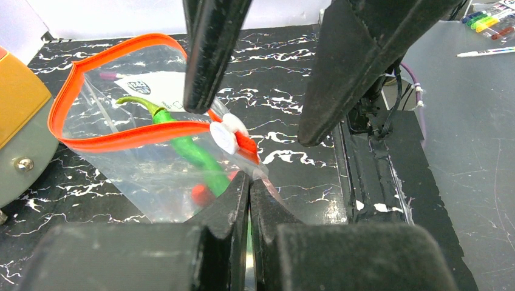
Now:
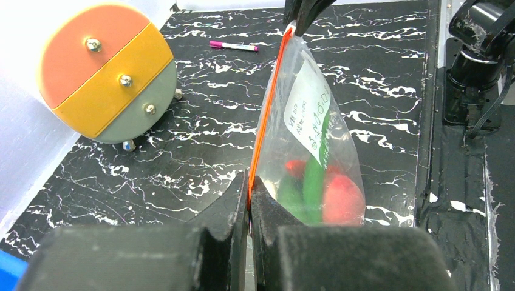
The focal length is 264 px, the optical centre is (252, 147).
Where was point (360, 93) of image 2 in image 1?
[273, 114]
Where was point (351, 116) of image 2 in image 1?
[269, 137]
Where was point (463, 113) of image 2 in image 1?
[364, 121]
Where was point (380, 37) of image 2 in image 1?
[280, 58]
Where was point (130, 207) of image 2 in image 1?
out of view
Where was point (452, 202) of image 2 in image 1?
[375, 205]
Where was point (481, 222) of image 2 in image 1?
[402, 219]
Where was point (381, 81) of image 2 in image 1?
[290, 100]
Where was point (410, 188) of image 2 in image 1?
[338, 200]
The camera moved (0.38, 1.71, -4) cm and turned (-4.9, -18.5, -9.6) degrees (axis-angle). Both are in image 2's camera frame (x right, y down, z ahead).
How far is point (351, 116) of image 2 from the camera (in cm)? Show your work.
Same point in image 1: (269, 137)
Lens distortion: small
Corrected for the turn = (269, 137) rotated by (4.9, 18.5, 9.6) degrees = (363, 123)
Shift in x = 363 - 351 = 12 px
Pixels from centre = 363 - 252 = 111 px
Depth = (focal length * move right - pixels from centre * move ahead) / shift = (264 * 0.38 - 111 * (-4)) / 12 = (100.32 - (-444)) / 12 = 544.32 / 12 = 45.4 cm
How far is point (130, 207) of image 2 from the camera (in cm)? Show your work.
Same point in image 1: out of view, so can't triangulate
Estimated depth: about 47.1 cm
